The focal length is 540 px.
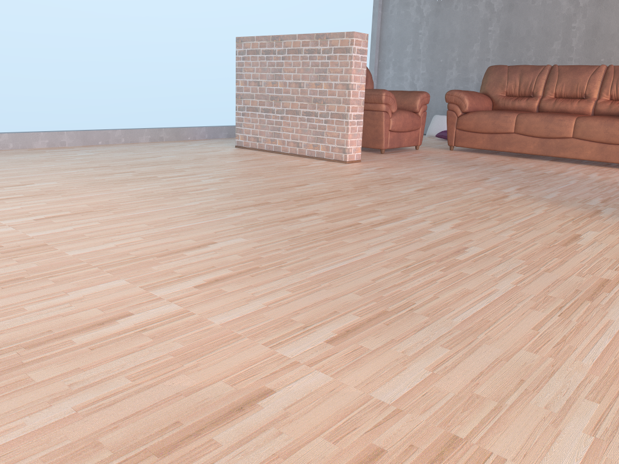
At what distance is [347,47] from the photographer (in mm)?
4341

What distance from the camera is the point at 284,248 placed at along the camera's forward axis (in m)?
2.06

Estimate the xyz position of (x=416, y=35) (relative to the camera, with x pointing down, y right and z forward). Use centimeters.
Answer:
(-289, 157, 786)

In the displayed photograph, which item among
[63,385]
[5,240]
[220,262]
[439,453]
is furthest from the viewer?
[5,240]

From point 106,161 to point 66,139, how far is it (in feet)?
3.50

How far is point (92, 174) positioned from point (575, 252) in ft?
9.49

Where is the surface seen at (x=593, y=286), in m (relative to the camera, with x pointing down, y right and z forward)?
(0.18, 0.94, 1.78)

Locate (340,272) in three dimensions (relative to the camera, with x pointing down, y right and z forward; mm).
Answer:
(136, 106, 1820)

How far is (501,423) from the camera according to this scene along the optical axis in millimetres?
1011

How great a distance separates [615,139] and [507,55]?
2.66m

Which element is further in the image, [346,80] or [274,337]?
[346,80]

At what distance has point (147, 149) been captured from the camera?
497cm

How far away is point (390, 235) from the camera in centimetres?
232

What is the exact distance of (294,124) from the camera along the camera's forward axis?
4.86 meters

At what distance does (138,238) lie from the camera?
2.12 metres

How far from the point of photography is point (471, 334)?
1.38 metres

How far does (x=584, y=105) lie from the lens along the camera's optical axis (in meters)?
5.54

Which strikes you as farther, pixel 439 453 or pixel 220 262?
pixel 220 262

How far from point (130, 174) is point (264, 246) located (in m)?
1.88

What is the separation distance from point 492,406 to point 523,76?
575 centimetres

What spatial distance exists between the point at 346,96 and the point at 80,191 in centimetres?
233

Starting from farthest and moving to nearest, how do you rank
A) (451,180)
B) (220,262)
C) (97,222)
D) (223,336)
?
(451,180) > (97,222) > (220,262) > (223,336)

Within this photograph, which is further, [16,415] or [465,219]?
[465,219]
